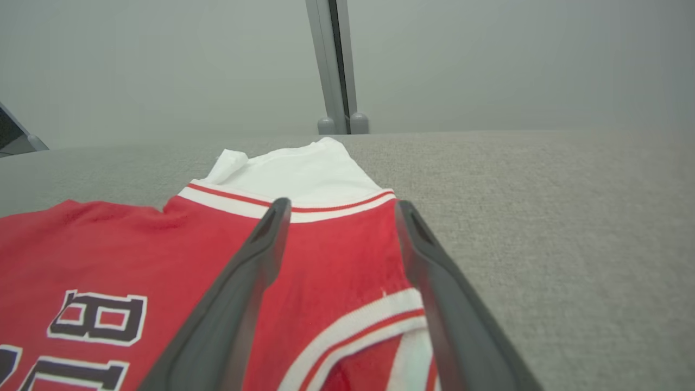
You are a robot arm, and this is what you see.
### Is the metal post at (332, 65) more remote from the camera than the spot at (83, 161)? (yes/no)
Yes.

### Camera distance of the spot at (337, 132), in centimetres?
57.3 cm.

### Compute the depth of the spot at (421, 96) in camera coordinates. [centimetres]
50.1 cm.

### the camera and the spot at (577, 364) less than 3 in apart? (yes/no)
No.

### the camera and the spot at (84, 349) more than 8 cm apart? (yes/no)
Yes.

